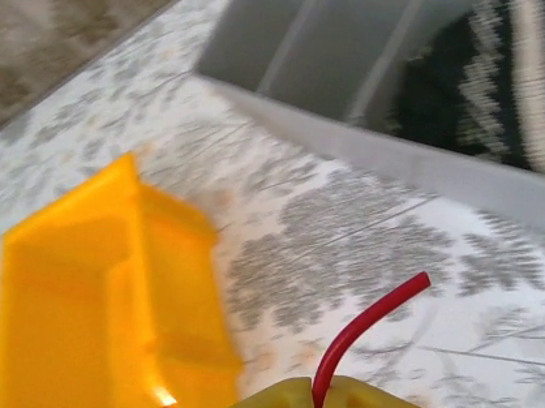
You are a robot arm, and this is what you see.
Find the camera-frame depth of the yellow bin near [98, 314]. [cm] Estimated at 37.3 cm.
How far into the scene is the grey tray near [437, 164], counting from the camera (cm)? It's 20.9 cm away.
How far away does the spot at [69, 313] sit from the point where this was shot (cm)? 35.4 cm, roughly.
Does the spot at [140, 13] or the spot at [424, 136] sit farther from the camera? The spot at [140, 13], I'd say.
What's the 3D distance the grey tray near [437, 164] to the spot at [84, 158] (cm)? Just about 36.2 cm.
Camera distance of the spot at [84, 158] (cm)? Depth: 47.8 cm.
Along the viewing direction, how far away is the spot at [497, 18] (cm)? Estimated at 19.5 cm.
